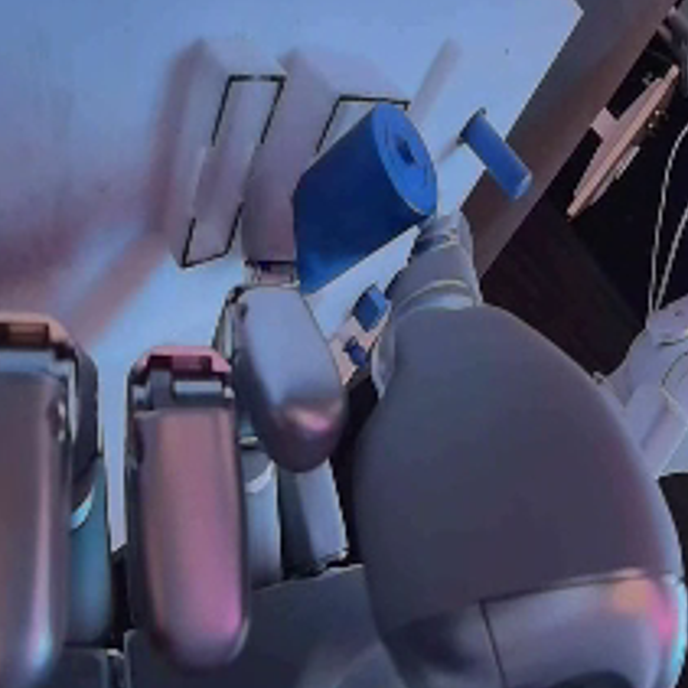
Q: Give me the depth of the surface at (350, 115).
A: 12 centimeters
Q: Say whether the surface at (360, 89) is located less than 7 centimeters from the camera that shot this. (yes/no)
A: no
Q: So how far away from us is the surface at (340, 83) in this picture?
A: 11 centimeters
